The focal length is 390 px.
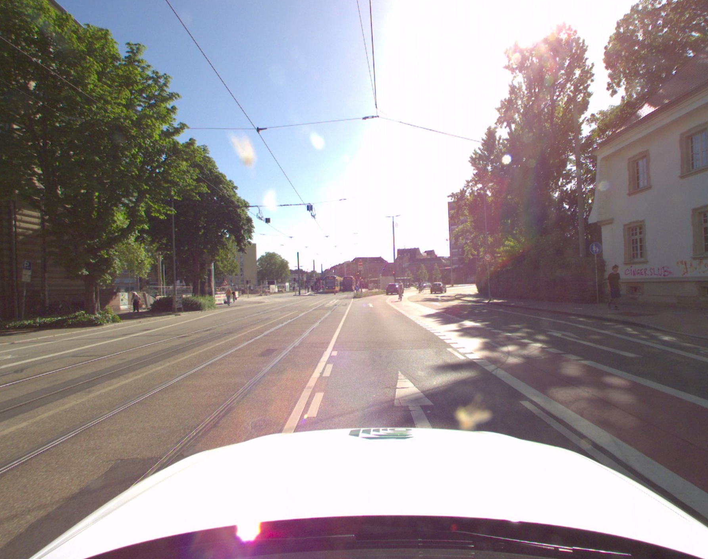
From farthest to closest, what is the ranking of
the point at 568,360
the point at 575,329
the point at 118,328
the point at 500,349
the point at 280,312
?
the point at 280,312 → the point at 118,328 → the point at 575,329 → the point at 500,349 → the point at 568,360

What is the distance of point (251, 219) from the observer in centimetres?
3195

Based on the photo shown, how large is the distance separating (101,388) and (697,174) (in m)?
19.7

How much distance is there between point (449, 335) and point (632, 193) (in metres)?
13.5

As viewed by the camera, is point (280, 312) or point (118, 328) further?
point (280, 312)

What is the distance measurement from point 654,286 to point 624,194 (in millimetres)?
4783

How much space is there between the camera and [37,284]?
23.2 m

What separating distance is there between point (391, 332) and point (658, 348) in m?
6.82

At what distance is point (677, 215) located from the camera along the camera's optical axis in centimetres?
1503

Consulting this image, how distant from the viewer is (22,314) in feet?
71.7

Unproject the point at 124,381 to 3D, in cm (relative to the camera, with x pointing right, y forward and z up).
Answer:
(-392, 686, -173)

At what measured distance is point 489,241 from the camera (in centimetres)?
5099

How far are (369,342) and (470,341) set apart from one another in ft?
8.53

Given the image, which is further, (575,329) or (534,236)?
(534,236)

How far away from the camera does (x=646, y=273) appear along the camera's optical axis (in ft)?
55.4

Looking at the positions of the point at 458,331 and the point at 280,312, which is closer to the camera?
the point at 458,331

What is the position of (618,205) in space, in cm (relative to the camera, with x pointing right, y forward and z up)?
(1331, 1862, 366)

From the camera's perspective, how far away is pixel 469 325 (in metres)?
13.5

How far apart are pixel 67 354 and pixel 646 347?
46.6 feet

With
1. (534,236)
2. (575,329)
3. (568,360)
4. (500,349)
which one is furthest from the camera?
(534,236)

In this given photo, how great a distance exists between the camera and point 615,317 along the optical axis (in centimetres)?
1371

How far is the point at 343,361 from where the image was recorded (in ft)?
25.6

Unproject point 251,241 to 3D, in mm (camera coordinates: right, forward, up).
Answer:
(-8955, 34893, 3374)
